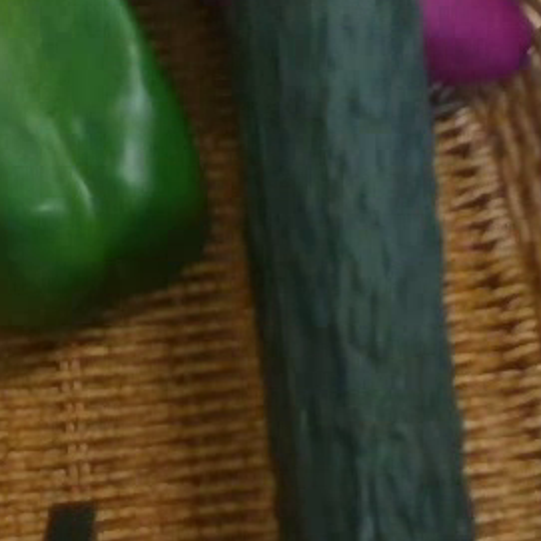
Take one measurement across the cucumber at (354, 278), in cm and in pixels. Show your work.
True size: about 3.3 cm
Opposite edges: (256, 287), (443, 271)
Size in the image = sqrt((443 - 256)^2 + (287 - 271)^2) = 188 px
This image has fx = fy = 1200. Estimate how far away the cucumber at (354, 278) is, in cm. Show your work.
Depth = focal length * true size / size in the image = 1200 * 3.3 / 188 = 21.1 cm
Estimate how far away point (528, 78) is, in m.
0.29
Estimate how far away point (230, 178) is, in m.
0.30
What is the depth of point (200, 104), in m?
0.31
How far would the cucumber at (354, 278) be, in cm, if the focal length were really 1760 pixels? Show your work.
Depth = focal length * true size / size in the image = 1760 * 3.3 / 188 = 30.9 cm
